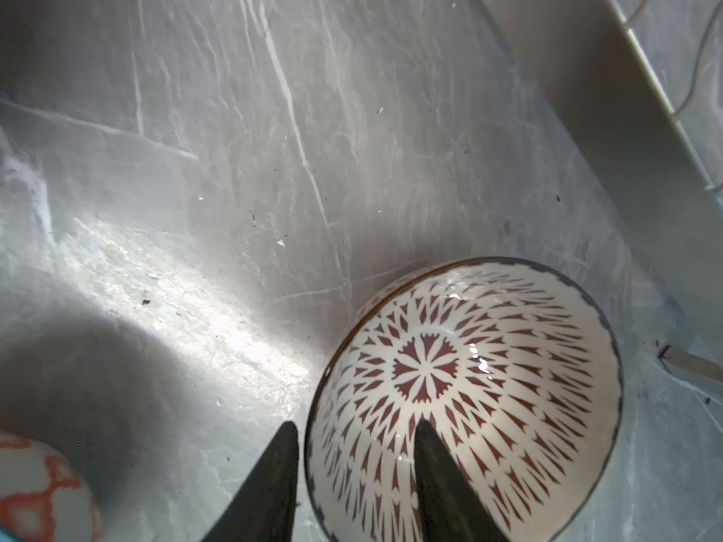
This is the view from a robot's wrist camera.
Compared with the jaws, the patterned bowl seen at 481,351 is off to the right.
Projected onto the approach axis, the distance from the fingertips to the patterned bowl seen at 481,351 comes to 0.05 m.
